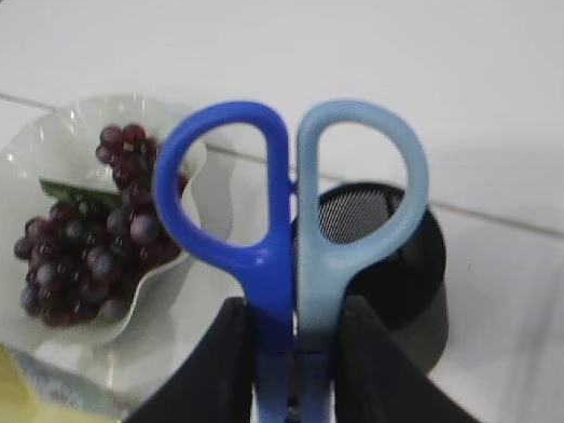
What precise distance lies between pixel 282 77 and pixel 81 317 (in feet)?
0.866

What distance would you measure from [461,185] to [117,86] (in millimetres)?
364

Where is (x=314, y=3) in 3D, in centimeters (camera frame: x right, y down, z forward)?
(3.2, -20.3, 51.5)

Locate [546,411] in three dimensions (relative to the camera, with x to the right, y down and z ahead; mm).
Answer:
(147, 111, 296)

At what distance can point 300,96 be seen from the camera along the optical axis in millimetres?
465

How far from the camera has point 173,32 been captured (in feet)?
1.852

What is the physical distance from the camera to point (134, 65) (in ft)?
1.839

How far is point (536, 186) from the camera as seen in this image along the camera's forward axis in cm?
35.8

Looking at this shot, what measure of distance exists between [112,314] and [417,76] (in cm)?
29.9

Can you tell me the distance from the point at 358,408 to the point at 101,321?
1.046ft

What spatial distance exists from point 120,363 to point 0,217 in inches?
6.94

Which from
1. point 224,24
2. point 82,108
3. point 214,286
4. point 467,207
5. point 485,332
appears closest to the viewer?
point 485,332

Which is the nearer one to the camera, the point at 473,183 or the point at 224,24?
the point at 473,183

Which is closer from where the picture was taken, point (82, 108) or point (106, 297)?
point (106, 297)

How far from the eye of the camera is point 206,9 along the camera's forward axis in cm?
56.5

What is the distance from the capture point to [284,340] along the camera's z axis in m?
0.115

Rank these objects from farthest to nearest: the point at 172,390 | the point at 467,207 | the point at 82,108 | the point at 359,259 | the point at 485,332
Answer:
the point at 82,108, the point at 467,207, the point at 485,332, the point at 359,259, the point at 172,390

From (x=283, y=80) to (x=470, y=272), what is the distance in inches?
9.53

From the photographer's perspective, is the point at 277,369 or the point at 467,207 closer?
the point at 277,369

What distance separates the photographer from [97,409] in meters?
0.316

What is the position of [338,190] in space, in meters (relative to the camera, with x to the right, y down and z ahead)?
(0.030, -0.011, 0.280)

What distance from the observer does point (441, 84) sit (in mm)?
422

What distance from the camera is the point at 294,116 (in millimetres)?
457
